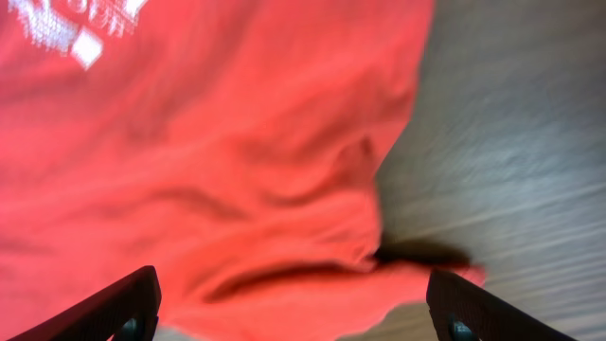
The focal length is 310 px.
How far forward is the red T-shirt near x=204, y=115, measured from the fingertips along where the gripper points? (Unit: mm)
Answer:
Estimated 98 millimetres.
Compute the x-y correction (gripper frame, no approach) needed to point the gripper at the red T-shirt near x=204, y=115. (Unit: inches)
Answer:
The in-plane displacement from the gripper axis to the red T-shirt near x=204, y=115 amounts to 2.1 inches to the left and 1.1 inches up.
